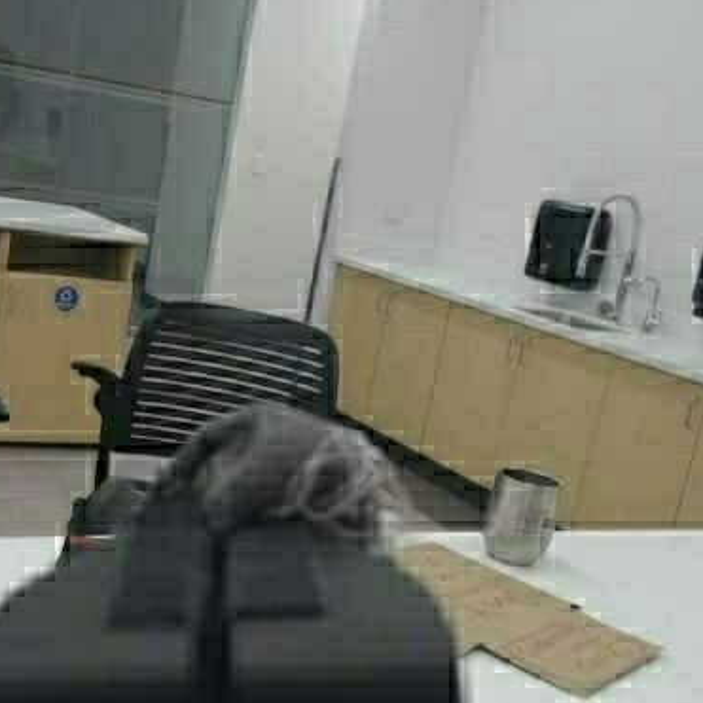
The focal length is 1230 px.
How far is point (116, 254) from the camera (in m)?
4.25
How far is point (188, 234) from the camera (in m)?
6.18
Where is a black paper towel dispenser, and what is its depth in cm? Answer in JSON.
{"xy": [559, 228], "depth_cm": 427.4}
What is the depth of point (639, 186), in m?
4.24
